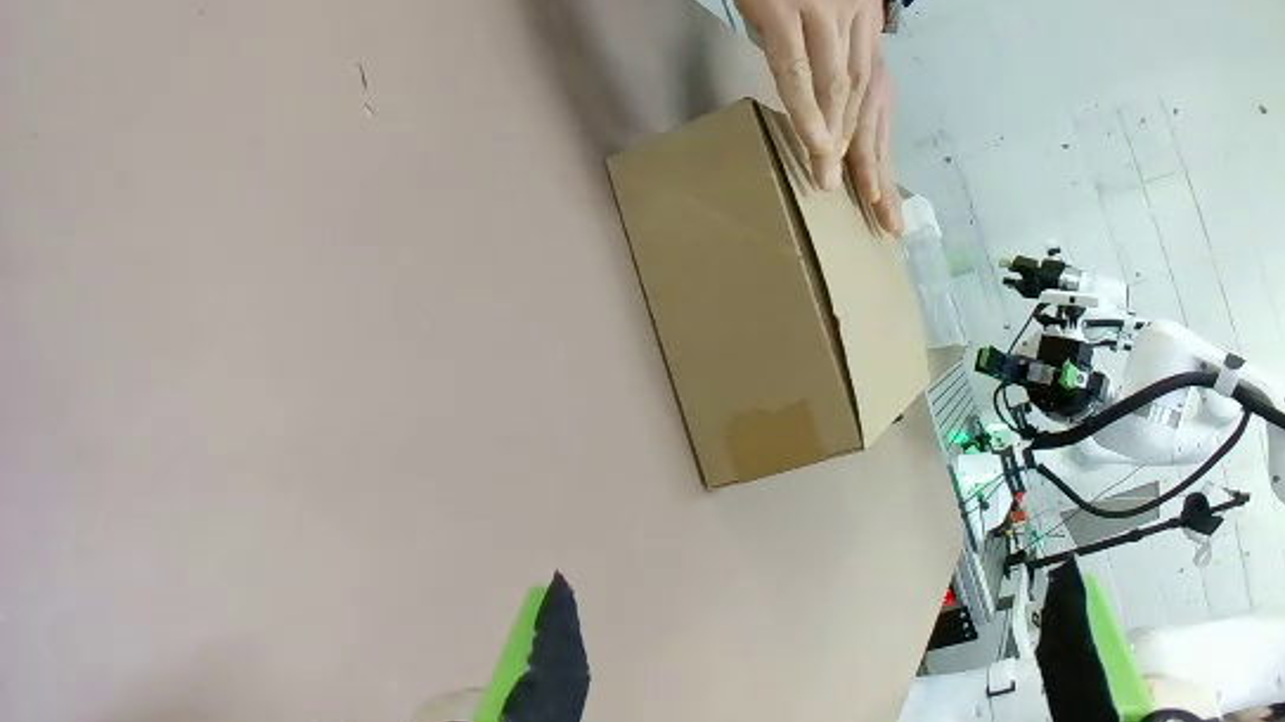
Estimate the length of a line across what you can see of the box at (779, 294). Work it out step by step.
Real size ≈ 17.3 cm
Endpoints: (722, 110), (830, 456)
Size in pixels = √((830 - 722)² + (456 - 110)²) = 362 px
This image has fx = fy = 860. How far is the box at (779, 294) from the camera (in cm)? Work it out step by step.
Depth = focal length · real size / size in pixels = 860 · 17.3 / 362 = 41.1 cm
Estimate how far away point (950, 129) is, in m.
3.371
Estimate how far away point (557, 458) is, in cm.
32.5
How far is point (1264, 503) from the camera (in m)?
3.046
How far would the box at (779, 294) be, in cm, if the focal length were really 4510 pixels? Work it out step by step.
Depth = focal length · real size / size in pixels = 4510 · 17.3 / 362 = 215.5 cm
